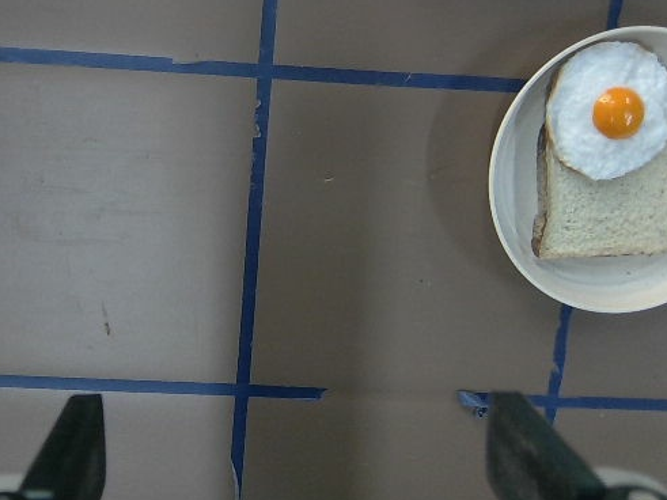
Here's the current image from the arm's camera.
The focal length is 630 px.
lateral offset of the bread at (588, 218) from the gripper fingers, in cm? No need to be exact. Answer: Right: 23 cm
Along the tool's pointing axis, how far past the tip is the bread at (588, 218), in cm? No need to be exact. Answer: 28 cm
